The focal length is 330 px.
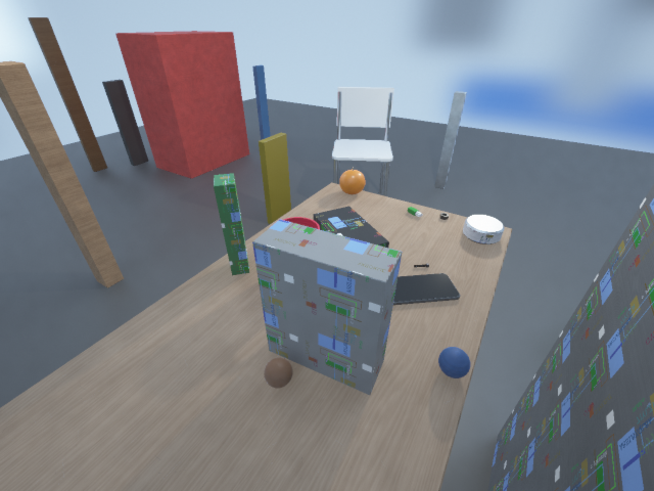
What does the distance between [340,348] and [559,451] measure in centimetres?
55.2

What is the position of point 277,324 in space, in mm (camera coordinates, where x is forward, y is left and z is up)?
(457, 70, -111)

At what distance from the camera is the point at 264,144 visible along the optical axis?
2083 millimetres

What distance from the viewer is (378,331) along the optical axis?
372mm

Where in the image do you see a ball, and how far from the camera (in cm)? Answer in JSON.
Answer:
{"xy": [278, 372], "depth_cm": 43.4}

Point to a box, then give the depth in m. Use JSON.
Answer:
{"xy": [327, 300], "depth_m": 0.383}

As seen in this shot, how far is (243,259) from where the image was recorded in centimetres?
63.9

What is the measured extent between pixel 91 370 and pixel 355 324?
40.0 centimetres

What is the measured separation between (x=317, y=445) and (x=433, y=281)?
1.193 ft

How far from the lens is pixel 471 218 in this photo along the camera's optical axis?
2.548 feet

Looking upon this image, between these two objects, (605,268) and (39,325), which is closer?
(605,268)

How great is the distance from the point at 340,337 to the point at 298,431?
129 mm

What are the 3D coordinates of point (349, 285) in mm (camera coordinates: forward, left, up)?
(354, -25, -44)

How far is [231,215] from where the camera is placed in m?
0.580

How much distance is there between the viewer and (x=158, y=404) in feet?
1.427

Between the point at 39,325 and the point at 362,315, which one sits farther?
the point at 39,325

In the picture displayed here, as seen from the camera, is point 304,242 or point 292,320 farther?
point 292,320

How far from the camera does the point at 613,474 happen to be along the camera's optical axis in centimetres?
43.9

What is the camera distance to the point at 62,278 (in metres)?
1.922

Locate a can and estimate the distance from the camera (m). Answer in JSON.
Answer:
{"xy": [482, 229], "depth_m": 0.735}
